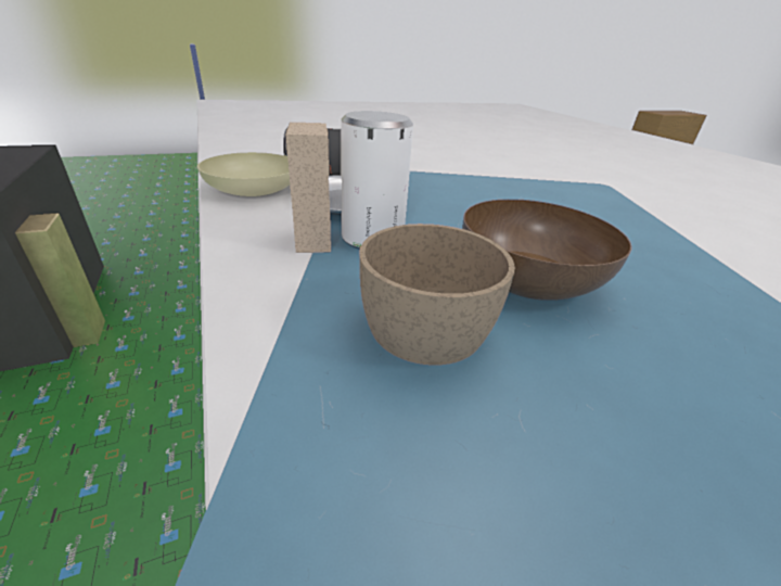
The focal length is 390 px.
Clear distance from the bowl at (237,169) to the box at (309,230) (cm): 9 cm
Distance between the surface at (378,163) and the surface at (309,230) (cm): 9 cm
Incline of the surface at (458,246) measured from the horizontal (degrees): 88 degrees
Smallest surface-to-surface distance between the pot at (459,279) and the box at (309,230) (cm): 9 cm
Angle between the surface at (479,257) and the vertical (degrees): 2 degrees
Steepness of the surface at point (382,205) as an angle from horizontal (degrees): 90 degrees
